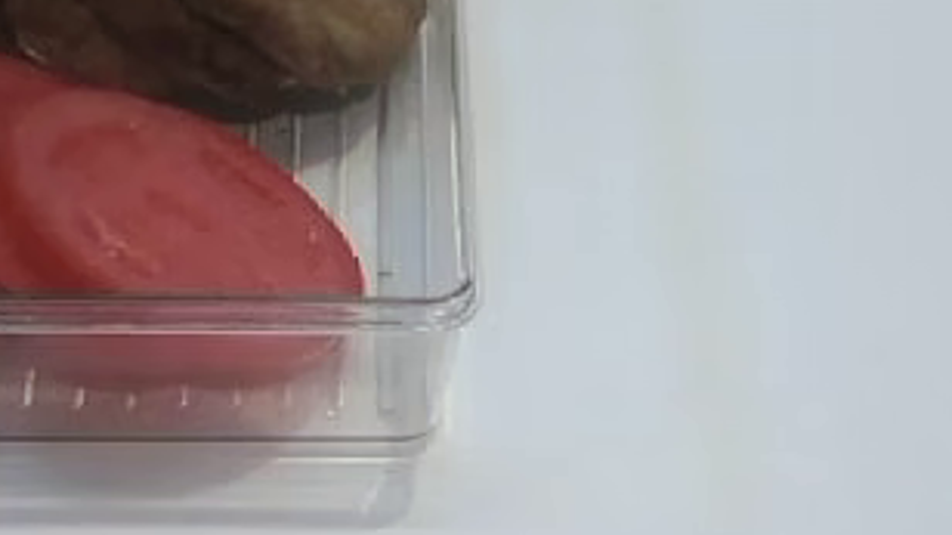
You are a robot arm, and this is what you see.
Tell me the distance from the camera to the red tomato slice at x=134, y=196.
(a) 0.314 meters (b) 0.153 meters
a
